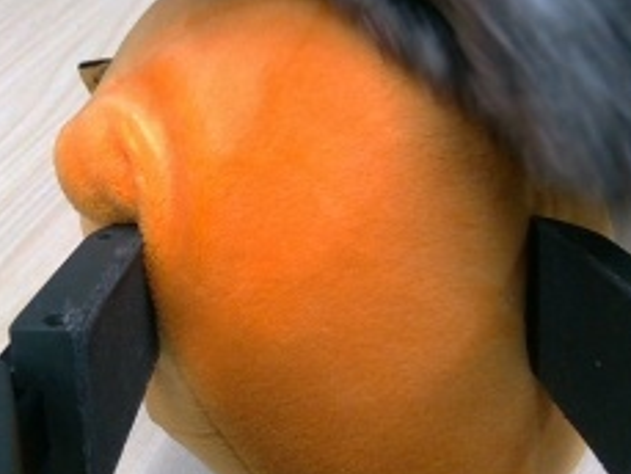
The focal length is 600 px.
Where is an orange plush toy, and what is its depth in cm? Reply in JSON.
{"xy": [329, 202], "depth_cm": 7.9}
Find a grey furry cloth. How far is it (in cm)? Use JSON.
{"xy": [610, 15], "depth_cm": 6.7}
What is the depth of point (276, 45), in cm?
8.2
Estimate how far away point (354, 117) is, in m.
0.08
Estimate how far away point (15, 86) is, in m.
0.33
